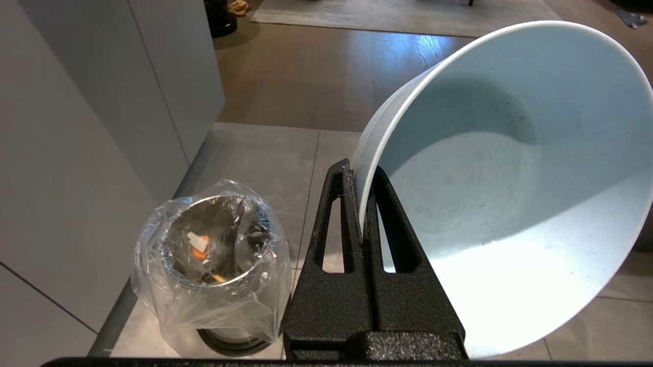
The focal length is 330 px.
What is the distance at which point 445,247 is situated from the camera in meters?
0.208

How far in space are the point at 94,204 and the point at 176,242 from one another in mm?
169

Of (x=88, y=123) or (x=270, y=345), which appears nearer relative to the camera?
(x=88, y=123)

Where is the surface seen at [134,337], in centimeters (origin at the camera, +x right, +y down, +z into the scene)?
(-43.0, 33.0, 74.2)

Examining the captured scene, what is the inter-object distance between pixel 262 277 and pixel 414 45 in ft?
5.489

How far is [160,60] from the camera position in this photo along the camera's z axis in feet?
2.512

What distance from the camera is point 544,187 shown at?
19.1 cm

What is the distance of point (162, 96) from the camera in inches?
31.07

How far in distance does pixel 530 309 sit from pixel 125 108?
2.430ft

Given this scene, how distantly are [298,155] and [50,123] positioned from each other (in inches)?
29.16

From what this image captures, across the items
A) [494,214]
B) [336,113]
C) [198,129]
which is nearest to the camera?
[494,214]

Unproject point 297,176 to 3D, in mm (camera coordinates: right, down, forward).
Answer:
(-95, -45, 1094)

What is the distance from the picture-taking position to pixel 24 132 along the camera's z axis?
45.8 cm

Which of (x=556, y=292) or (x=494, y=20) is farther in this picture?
(x=494, y=20)

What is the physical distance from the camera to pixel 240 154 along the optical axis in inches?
45.35

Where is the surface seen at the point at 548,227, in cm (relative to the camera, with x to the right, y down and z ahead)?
(12.7, 2.1, 18.8)

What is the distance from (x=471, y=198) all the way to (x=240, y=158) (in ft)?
3.338

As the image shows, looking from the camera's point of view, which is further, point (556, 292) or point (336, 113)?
point (336, 113)

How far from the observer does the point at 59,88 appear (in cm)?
50.5

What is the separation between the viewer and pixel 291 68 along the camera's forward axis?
62.22 inches

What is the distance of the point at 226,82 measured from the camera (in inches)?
57.57

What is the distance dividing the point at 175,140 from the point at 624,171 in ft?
2.955

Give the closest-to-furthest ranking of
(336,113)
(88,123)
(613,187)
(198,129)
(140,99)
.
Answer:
(613,187) → (88,123) → (140,99) → (198,129) → (336,113)
